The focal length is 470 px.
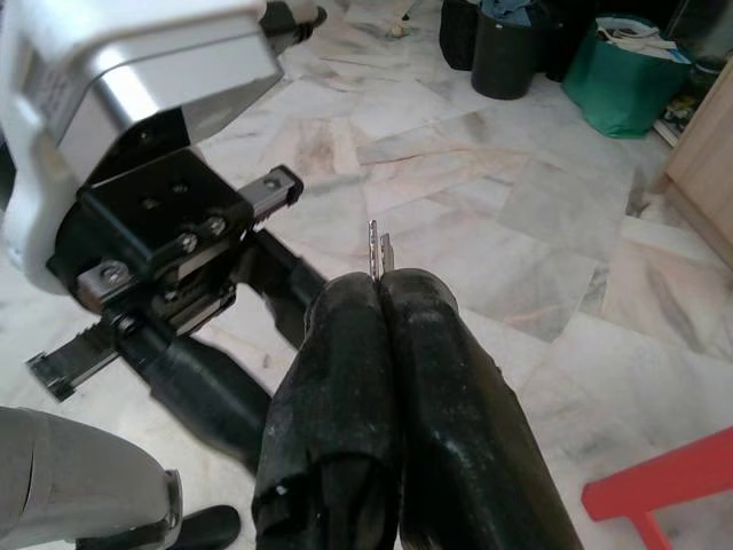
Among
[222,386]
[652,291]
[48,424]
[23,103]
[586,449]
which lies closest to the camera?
[23,103]

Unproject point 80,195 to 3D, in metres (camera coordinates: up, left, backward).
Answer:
(0.018, 0.073, -0.116)

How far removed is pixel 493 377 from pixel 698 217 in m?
1.317

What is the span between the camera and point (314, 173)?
1277 millimetres

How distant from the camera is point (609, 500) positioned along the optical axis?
0.725 meters

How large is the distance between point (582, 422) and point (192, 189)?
0.902m

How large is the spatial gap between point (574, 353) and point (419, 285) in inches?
37.69

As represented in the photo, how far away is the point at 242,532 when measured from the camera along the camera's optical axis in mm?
718

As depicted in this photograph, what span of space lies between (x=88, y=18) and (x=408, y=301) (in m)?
0.074

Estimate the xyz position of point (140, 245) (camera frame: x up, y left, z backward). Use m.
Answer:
(0.006, 0.058, -0.118)

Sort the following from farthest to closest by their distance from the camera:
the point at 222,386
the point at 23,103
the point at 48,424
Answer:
the point at 48,424
the point at 222,386
the point at 23,103

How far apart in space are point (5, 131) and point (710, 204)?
130.6 centimetres

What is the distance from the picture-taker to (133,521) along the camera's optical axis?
38.3 cm

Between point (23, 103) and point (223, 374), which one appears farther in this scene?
point (223, 374)

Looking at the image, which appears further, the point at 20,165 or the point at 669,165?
the point at 669,165

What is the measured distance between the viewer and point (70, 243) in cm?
12.5

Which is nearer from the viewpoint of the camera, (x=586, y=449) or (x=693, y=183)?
(x=586, y=449)

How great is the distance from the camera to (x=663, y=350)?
935 millimetres

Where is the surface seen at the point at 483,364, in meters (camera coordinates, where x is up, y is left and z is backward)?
(-0.014, -0.016, -0.064)

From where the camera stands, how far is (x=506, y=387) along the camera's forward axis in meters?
0.064

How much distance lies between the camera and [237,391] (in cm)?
12.2

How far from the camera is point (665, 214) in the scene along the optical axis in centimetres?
118.0

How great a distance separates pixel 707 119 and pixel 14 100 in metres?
1.316
